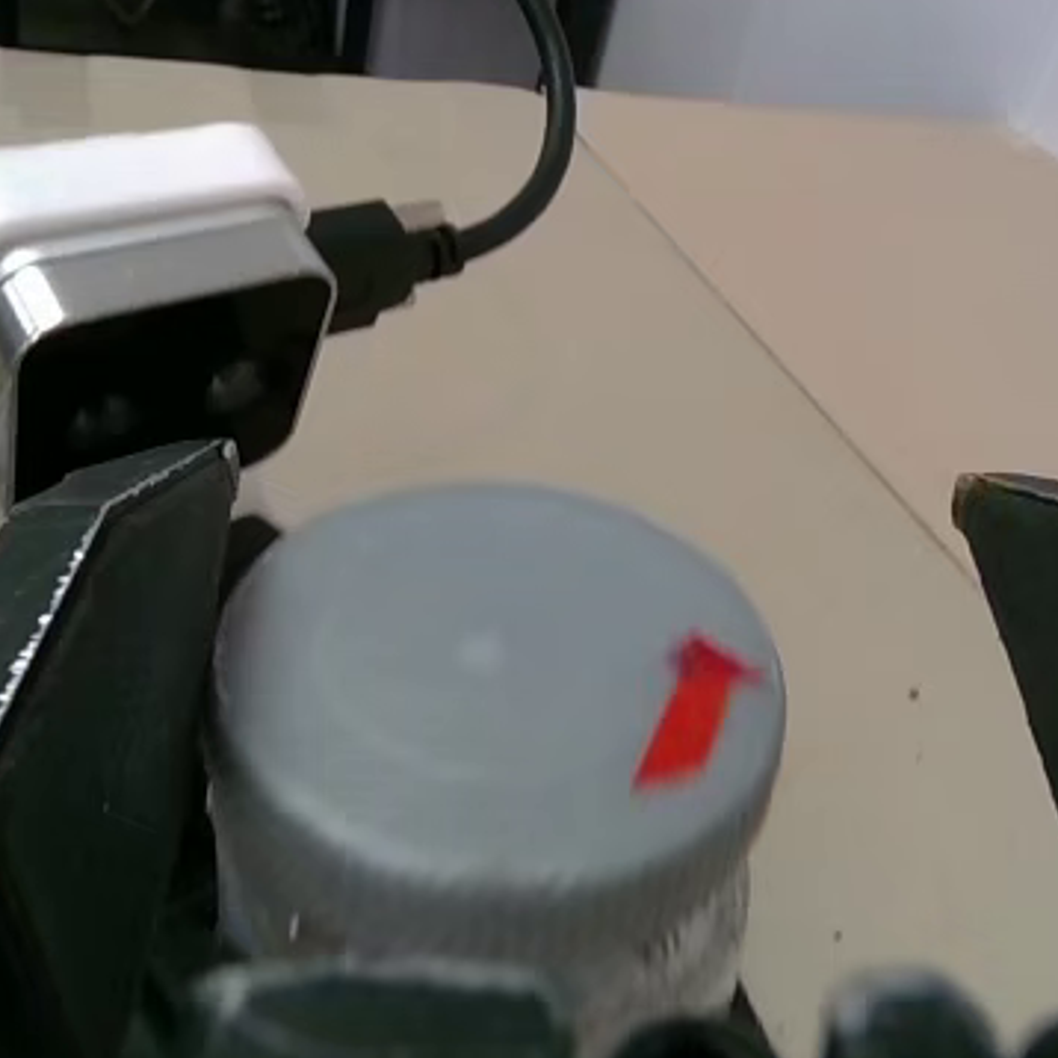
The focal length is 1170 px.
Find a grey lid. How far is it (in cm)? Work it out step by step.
Pixel: (474, 701)
Endpoints: (214, 698), (767, 809)
Size in pixels = √((767 - 214)² + (809 - 698)²) = 564 px
Real size ≈ 4.2 cm
Distance = focal length × real size / size in pixels = 1170 × 4.2 / 564 = 8.7 cm
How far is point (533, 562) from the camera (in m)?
0.092
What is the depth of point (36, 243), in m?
0.131
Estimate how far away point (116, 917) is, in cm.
6.9
